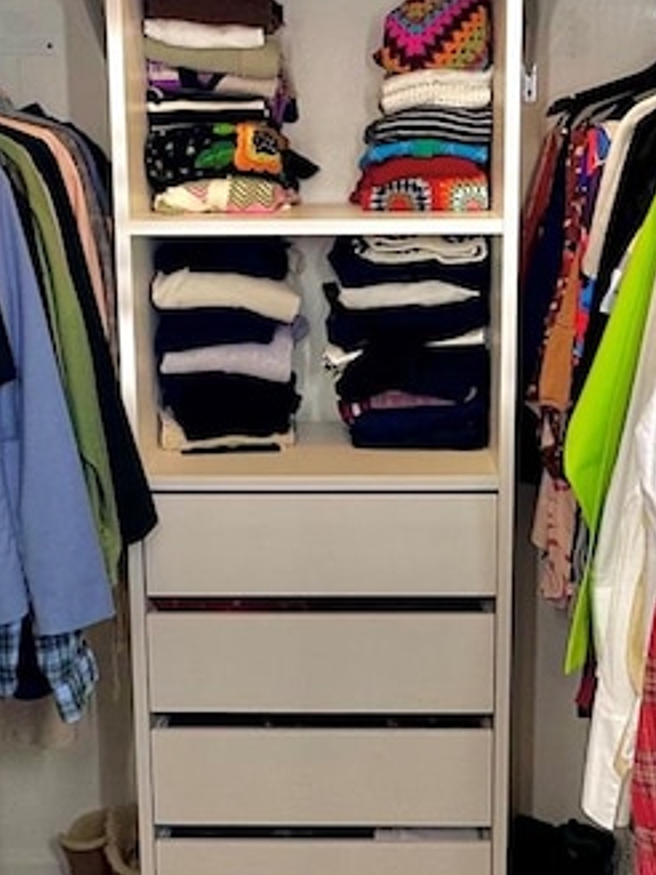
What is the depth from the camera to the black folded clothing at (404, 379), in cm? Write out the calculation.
Edge pixels: (337, 376), (490, 375)
True size across the line of sight ≈ 24.5 cm
Size in pixels = sqrt((490 - 337)^2 + (376 - 375)^2) = 153 px
Focal length ≈ 1280 px
Distance from the camera = focal length * true size / size in pixels = 1280 * 24.5 / 153 = 205.0 cm
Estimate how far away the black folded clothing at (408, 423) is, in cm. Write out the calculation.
Edge pixels: (345, 421), (489, 424)
True size across the line of sight ≈ 23.2 cm
Size in pixels = sqrt((489 - 345)^2 + (424 - 421)^2) = 144 px
Distance from the camera = focal length * true size / size in pixels = 1280 * 23.2 / 144 = 206.2 cm
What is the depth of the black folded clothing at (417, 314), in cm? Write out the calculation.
Edge pixels: (325, 320), (490, 314)
True size across the line of sight ≈ 26.2 cm
Size in pixels = sqrt((490 - 325)^2 + (320 - 314)^2) = 165 px
Distance from the camera = focal length * true size / size in pixels = 1280 * 26.2 / 165 = 203.2 cm
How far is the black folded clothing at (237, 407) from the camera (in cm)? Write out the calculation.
Edge pixels: (161, 409), (298, 402)
True size across the line of sight ≈ 21.7 cm
Size in pixels = sqrt((298 - 161)^2 + (409 - 402)^2) = 137 px
Distance from the camera = focal length * true size / size in pixels = 1280 * 21.7 / 137 = 202.7 cm
